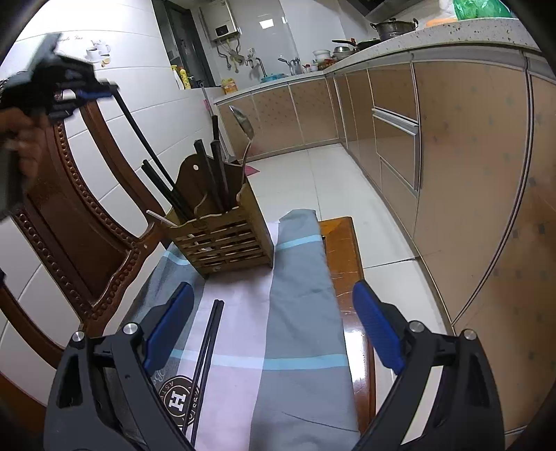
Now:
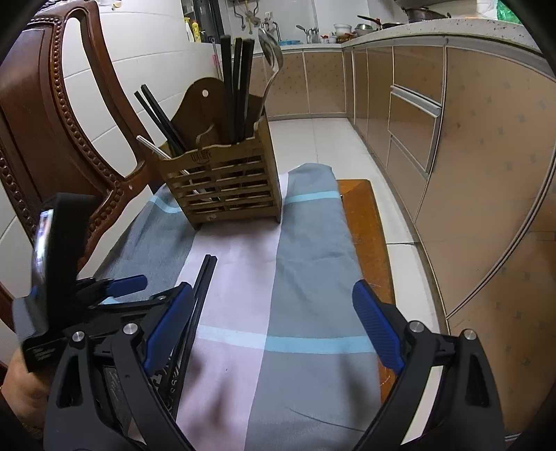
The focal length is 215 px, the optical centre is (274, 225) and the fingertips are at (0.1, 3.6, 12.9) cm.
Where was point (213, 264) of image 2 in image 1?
[221, 307]
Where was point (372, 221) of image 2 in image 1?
[351, 256]
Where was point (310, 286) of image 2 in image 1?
[296, 318]
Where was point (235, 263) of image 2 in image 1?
[238, 305]
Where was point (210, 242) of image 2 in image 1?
[217, 289]
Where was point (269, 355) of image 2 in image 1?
[267, 373]
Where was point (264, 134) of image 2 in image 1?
[248, 199]
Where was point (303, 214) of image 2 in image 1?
[290, 258]
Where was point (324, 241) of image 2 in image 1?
[307, 280]
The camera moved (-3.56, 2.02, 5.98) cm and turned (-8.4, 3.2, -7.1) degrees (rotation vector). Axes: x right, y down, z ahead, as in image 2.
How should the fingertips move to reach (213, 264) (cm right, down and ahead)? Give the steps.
In image 1: (221, 307)
Lens distortion: too large to triangulate
Depth by eye ≈ 26.1 cm
Right of the camera ≈ -7.7 cm
Down from the camera ≈ 4.9 cm
Offset = (right, down, depth) − fingertips = (-7.7, 4.9, 26.1) − (0.1, 3.6, 12.9) = (-7.8, 1.3, 13.2) cm
Between the fingers? no
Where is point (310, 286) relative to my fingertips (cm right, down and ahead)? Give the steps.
In image 1: (296, 318)
Lens distortion: small
With the camera's turn undone = (296, 318) rotated by (8.4, -3.2, 7.1) degrees = (274, 284)
Disparity in x = 274 − 310 = -36 px
Pixels from centre = 274 − 274 = 0 px
Depth = (focal length × move right − pixels from centre × move ahead) / disparity = (215 × (-3.56) − 0 × 5.98) / (-36) = (-765.4 − 0) / (-36) = -765.4 / (-36) = 21.3 cm
Right of the camera ≈ 3.6 cm
Down from the camera ≈ 6.2 cm
Offset = (right, down, depth) − fingertips = (3.6, 6.2, 21.3) − (0.1, 3.6, 12.9) = (3.5, 2.6, 8.4) cm
Between the fingers? no
